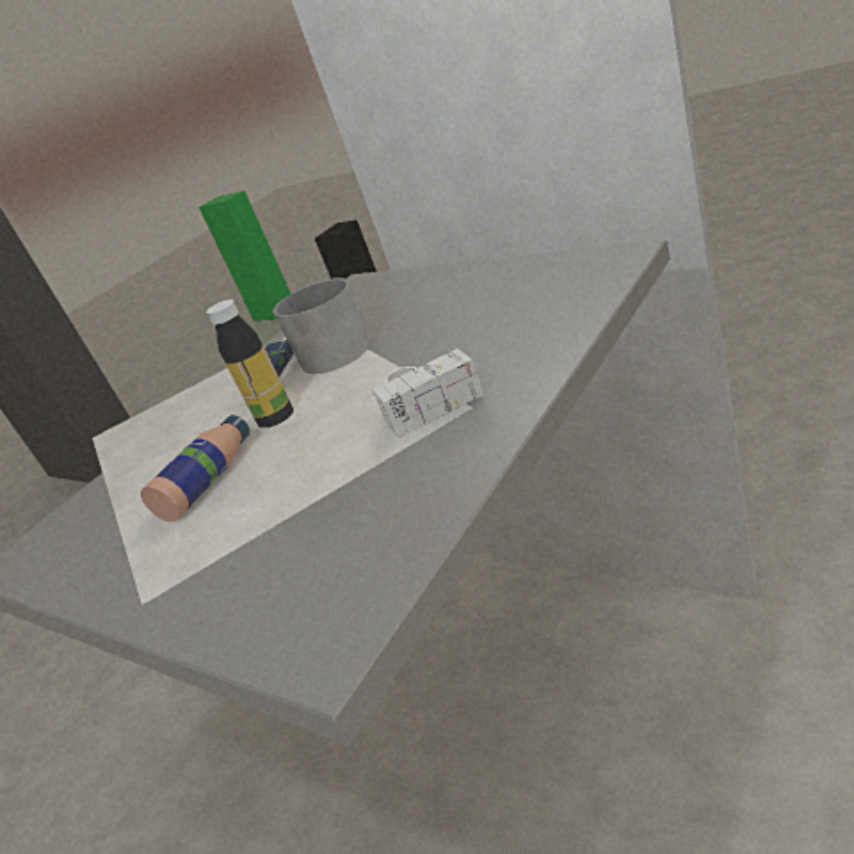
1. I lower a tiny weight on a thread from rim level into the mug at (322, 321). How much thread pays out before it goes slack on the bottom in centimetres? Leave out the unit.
7.3
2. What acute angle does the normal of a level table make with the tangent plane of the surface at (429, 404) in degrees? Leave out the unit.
0
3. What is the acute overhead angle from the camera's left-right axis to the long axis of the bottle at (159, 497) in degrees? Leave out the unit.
65
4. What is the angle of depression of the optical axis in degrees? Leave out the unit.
29
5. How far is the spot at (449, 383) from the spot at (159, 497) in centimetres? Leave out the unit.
29.6
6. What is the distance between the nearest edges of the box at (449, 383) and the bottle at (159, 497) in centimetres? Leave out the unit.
15.8
